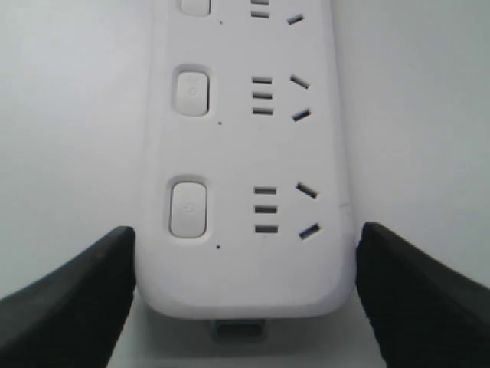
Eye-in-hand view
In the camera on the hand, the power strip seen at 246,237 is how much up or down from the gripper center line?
10 mm up in the tool frame.
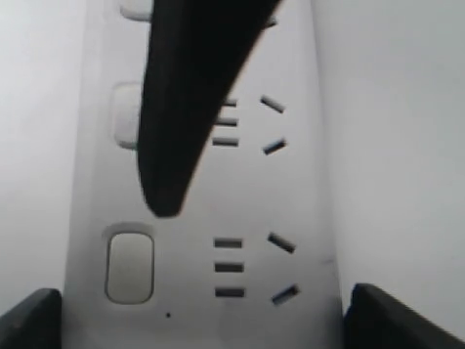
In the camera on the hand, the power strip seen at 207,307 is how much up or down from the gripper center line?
9 mm up in the tool frame.
